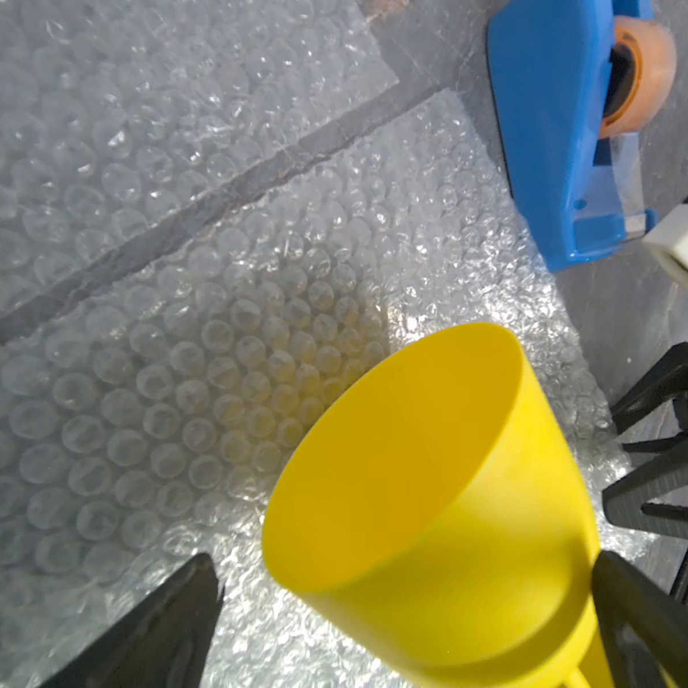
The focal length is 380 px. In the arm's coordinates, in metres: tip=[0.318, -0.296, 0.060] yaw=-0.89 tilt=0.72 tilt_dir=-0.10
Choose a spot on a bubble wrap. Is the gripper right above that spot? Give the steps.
Bubble wrap: pixel (90, 460)
Going straight down, the gripper lands at: (402, 565)
Error right in the picture ≈ -0.067 m
Error up in the picture ≈ 0.022 m
Picture right, in the arm's axes = (cos(yaw), sin(yaw)) = (cos(-0.89), sin(-0.89)) = (0.629, -0.777)
Picture up, in the arm's axes = (-sin(yaw), cos(yaw)) = (0.777, 0.629)
Move = error right * picture right + error up * picture up = -0.067 * (0.629, -0.777) + 0.022 * (0.777, 0.629) = (-0.025, 0.066) m
Target = tip + move = (0.318, -0.296) + (-0.025, 0.066) = (0.293, -0.230) m
Length of the move = sqrt((-0.025)^2 + 0.066^2) = 0.071 m
Lined up (within 0.02 m)? 0.071 >= 0.02, so no
